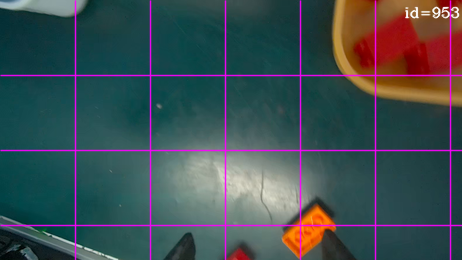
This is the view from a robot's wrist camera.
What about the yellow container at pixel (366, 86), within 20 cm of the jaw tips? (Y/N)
Y
